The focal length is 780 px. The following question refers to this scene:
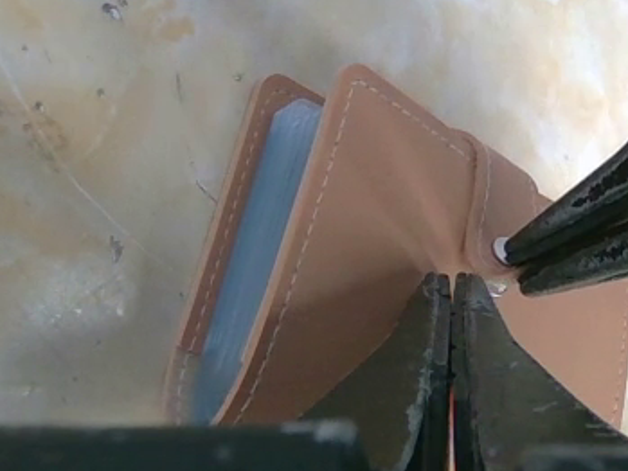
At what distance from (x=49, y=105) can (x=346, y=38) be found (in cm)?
6.8

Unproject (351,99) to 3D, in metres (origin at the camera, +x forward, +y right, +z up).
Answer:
(0.141, 0.007, 0.025)

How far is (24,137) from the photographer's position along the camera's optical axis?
5.35 inches

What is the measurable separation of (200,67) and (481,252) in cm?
6.6

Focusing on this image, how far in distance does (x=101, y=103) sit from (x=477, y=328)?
0.255ft

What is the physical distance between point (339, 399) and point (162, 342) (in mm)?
65

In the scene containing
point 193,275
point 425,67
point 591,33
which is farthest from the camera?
point 591,33

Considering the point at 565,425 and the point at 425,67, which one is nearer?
the point at 565,425

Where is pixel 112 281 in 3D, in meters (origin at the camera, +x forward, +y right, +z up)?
(0.143, -0.034, -0.008)

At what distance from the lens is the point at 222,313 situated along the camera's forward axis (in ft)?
0.50

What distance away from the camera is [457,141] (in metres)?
0.16

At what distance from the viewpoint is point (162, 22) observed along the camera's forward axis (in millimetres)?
151

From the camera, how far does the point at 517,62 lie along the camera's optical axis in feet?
0.71

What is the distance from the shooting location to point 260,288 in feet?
0.50

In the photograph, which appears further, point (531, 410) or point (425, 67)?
point (425, 67)

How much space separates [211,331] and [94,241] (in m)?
0.03

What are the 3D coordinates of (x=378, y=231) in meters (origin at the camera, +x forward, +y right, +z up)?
(0.142, 0.012, 0.001)

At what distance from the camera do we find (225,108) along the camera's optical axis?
0.16m

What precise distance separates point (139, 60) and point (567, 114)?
136 mm

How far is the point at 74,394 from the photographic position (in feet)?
0.46

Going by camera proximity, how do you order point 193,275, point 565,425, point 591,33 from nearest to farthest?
point 565,425 → point 193,275 → point 591,33

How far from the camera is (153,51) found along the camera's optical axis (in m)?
0.15
